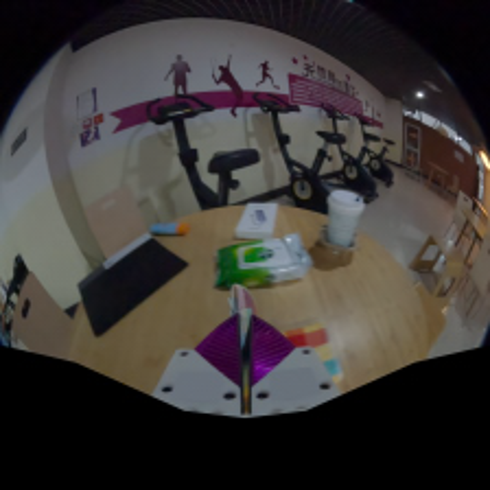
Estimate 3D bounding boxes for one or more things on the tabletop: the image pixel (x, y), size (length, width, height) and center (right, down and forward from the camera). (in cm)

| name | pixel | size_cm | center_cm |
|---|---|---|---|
| green wet wipes pack | [254, 263] | [20.5, 10.4, 4.6] | [3.6, 4.3, 43.5] |

